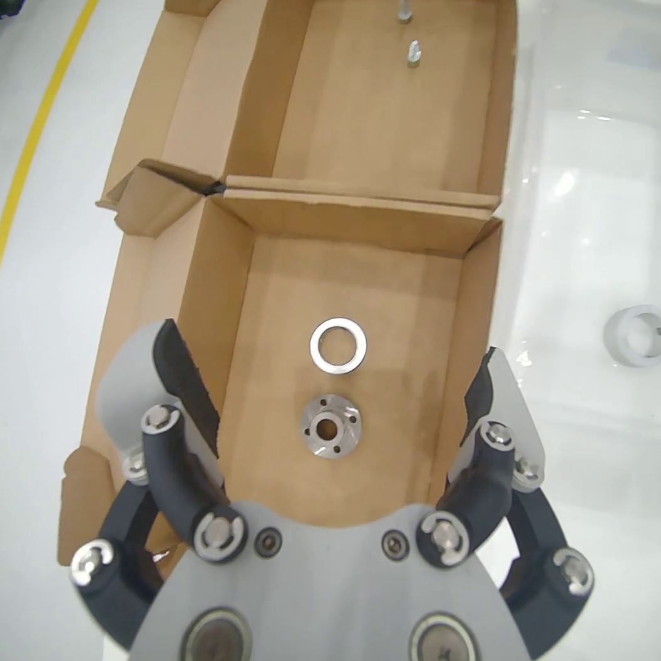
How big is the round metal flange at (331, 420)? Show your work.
Real size ≈ 5.6 cm
Endpoints: (331, 394), (331, 459)
Apparent size = 459 - 394 = 65 px
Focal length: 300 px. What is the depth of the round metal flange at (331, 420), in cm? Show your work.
Depth = focal length * real size / apparent size = 300 * 5.6 / 65 = 25.8 cm
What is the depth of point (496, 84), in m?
0.251
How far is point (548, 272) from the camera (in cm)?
25.2
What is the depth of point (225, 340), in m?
0.289
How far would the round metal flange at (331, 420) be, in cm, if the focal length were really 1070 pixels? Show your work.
Depth = focal length * real size / apparent size = 1070 * 5.6 / 65 = 92.2 cm
